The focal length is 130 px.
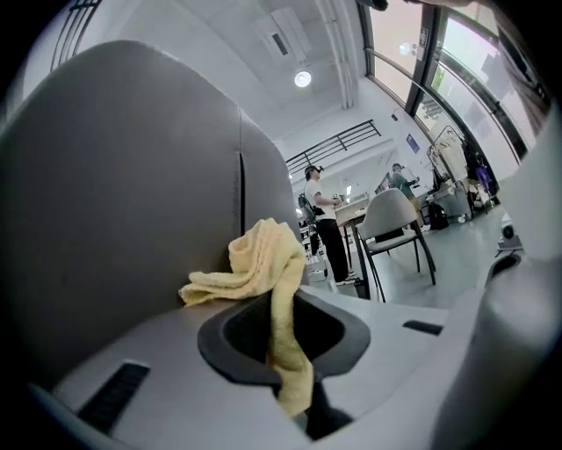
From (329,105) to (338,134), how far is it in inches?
64.55

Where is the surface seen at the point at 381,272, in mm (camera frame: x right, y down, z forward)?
(1315, 652, 1429)

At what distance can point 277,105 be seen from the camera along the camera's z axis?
458.8 cm

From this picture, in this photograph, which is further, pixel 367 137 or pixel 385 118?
pixel 367 137

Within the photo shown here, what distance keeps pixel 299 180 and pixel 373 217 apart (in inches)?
156.75

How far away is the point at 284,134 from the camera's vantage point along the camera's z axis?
5.315 meters

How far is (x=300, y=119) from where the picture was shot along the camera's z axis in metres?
4.860

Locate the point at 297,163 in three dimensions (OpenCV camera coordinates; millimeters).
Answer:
(669, -2369, 5047)

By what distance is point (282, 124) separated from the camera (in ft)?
16.941

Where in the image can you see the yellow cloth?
[262, 264]

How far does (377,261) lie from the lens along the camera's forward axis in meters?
1.907

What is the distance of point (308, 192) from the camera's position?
5.984ft

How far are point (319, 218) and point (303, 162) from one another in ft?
12.914

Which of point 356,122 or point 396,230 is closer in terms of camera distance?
point 396,230

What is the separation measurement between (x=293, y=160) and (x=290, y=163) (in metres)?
0.203

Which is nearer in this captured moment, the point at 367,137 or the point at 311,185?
the point at 311,185

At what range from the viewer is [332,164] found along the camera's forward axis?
406.7 centimetres

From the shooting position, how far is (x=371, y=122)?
11.883 feet
